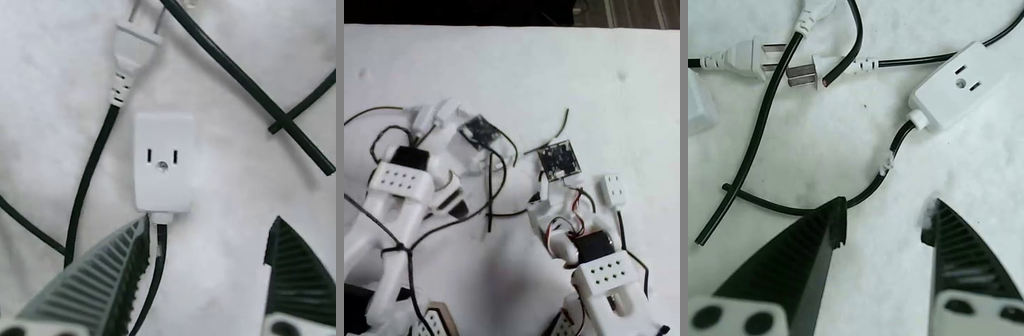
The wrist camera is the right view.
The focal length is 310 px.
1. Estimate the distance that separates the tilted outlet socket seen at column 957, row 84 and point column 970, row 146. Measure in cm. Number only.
3.7
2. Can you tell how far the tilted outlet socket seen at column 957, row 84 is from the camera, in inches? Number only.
6.8
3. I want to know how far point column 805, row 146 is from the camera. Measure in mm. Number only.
185
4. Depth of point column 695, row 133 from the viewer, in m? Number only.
0.189
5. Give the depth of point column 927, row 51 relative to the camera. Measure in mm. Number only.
197
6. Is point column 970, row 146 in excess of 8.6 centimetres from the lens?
yes
